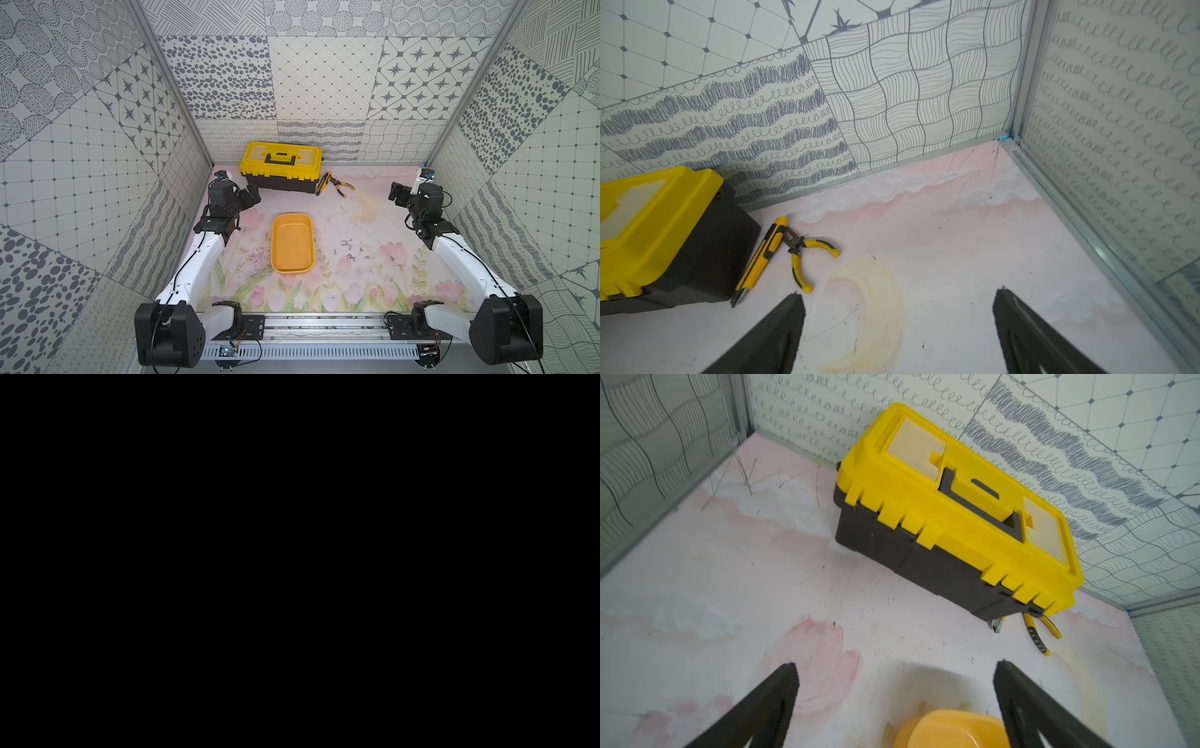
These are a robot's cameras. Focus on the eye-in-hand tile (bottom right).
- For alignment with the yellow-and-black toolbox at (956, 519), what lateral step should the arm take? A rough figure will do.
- About 7cm to the right, I think.
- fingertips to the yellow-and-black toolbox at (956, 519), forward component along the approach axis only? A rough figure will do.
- 17cm in the pointing direction.
